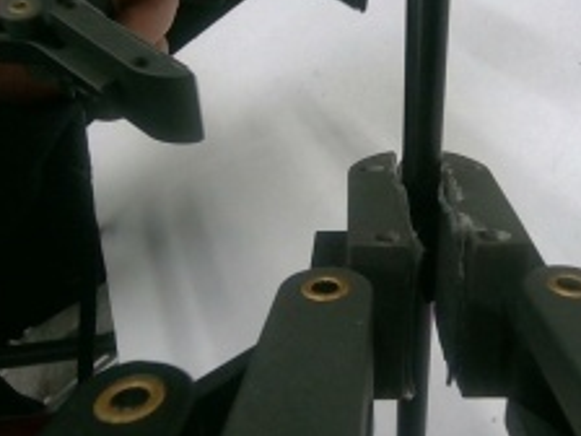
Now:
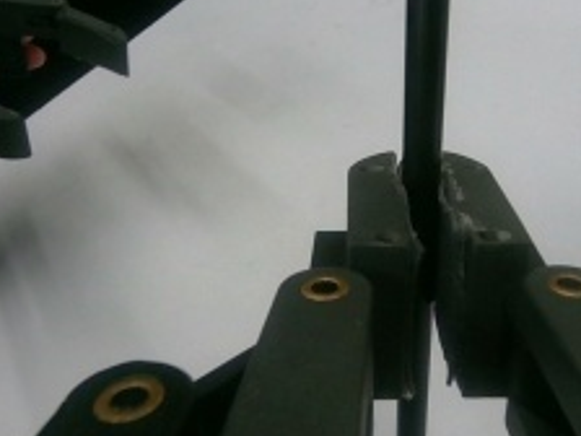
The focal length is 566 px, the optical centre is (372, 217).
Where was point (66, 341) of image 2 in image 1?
[222, 305]
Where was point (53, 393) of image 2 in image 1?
[208, 367]
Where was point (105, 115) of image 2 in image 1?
[264, 45]
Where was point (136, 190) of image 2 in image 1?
[301, 133]
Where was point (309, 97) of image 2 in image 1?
[524, 26]
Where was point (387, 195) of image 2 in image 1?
on the gripper
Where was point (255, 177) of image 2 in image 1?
[453, 126]
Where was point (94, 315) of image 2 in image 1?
[254, 279]
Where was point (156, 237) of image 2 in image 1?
[328, 191]
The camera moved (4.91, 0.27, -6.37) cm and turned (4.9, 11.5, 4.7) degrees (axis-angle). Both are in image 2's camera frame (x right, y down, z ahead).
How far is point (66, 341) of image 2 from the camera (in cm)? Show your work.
In image 1: (222, 305)
Lens distortion: small
With the camera's turn undone = (222, 305) rotated by (-4.9, -11.5, -4.7) degrees = (98, 383)
Shift in y = 383 - 341 = 42 px
Pixels from centre = 383 - 217 = 166 px
Depth = (focal length * move down - pixels from centre * move ahead) / shift = (566 * 0.27 - 166 * (-6.37)) / 42 = (152.82 - (-1057.42)) / 42 = 1210.24 / 42 = 28.8 cm
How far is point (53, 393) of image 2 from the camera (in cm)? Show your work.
In image 1: (208, 367)
Lens distortion: small
With the camera's turn undone = (208, 367) rotated by (-4.9, -11.5, -4.7) degrees = (85, 455)
Shift in y = 455 - 393 = 62 px
Pixels from centre = 455 - 217 = 238 px
Depth = (focal length * move down - pixels from centre * move ahead) / shift = (566 * 0.27 - 238 * (-6.37)) / 62 = (152.82 - (-1516.06)) / 62 = 1668.88 / 62 = 26.9 cm
